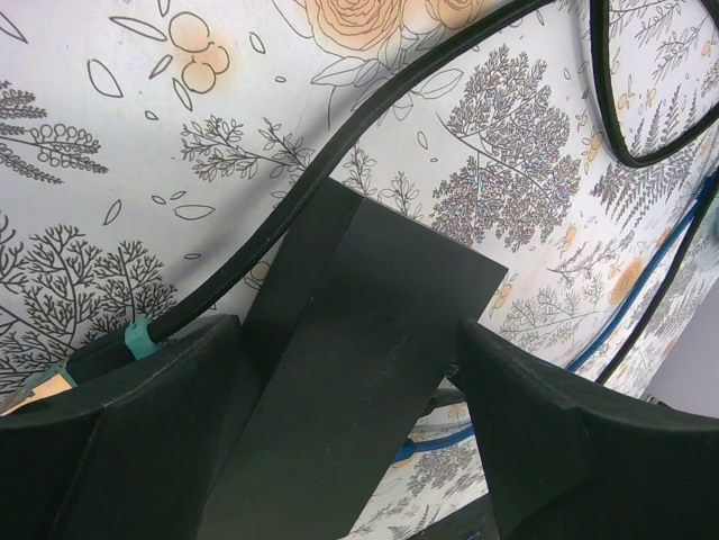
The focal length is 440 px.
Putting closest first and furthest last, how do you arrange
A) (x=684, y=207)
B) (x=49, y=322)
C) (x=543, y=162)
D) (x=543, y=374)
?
(x=543, y=374) < (x=49, y=322) < (x=543, y=162) < (x=684, y=207)

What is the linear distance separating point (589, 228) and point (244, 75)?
253mm

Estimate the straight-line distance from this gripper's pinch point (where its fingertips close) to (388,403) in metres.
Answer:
0.049

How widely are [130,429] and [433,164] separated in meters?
0.139

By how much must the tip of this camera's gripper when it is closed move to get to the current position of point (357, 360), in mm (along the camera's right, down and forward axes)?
(4, 13, 7)

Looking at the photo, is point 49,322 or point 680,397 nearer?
point 49,322

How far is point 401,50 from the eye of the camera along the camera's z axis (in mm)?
141

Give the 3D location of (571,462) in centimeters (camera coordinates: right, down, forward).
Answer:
(3.7, 3.1, 7.3)

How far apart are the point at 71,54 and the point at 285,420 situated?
4.63 inches

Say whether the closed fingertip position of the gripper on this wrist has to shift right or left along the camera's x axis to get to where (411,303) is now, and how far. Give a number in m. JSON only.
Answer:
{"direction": "right", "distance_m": 0.023}

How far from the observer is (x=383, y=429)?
18.7 centimetres

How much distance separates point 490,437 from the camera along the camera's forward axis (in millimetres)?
114

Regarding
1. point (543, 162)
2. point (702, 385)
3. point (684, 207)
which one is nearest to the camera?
point (543, 162)

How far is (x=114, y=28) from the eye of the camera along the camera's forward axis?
0.095 m

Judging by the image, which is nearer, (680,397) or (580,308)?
(580,308)

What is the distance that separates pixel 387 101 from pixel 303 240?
5.1 cm

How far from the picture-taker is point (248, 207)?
135 mm

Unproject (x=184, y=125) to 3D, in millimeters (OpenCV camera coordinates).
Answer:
(-43, -38, 113)

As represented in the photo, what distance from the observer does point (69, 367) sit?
4.30 inches

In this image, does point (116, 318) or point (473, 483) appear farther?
point (473, 483)

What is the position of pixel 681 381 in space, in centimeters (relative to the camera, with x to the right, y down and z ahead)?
(52.8, 17.2, 69.5)

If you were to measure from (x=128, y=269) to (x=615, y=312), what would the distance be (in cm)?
42.0

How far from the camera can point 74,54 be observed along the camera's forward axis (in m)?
0.093

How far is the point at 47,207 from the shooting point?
0.103 m

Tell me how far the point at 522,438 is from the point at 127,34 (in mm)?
123

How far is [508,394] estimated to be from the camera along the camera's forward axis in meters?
0.101

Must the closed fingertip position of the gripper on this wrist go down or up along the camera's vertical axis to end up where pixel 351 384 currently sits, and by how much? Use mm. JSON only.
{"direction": "down", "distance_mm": 22}
